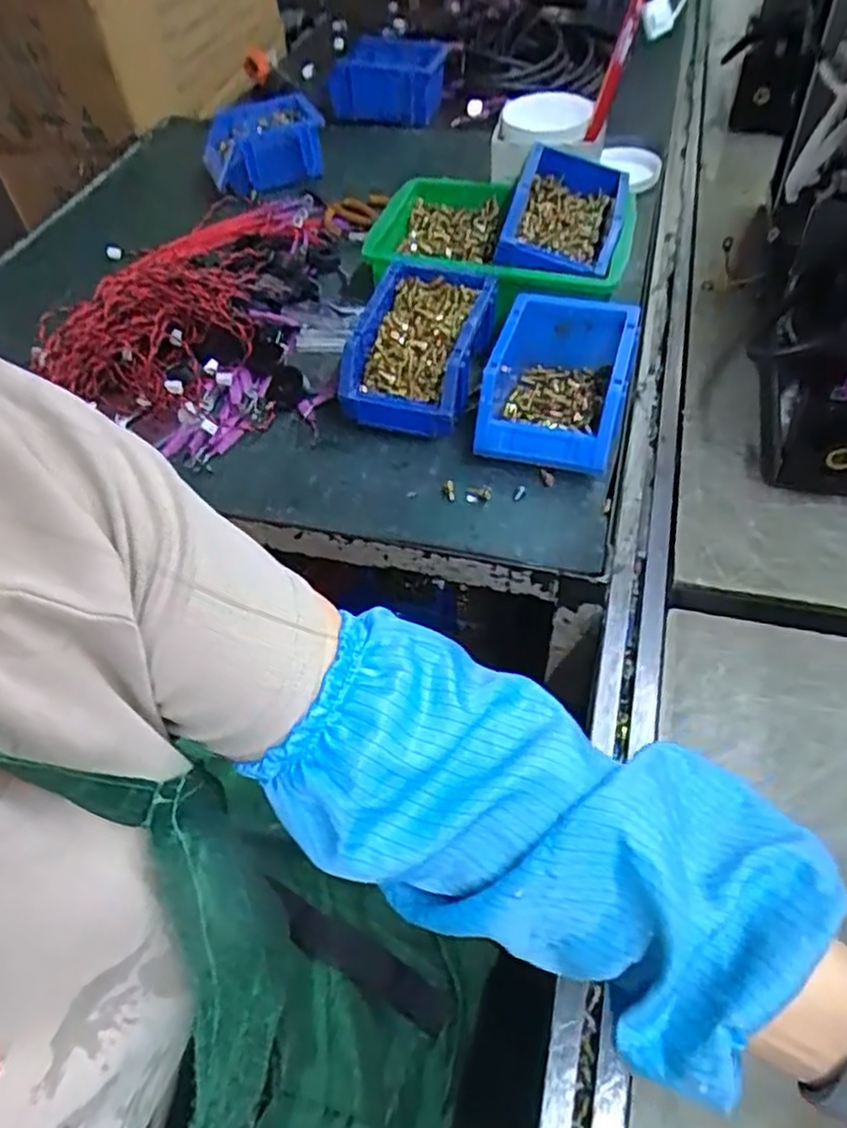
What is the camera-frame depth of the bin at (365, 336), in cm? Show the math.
Edges: (431, 269), (399, 433)
Actual span across the view ≈ 15.2 cm
Apparent span = √((431 − 399)² + (433 − 269)²) = 167 px
Focal length ≈ 720 px
Depth = focal length × actual span ÷ apparent span = 720 × 15.2 ÷ 167 = 65.5 cm
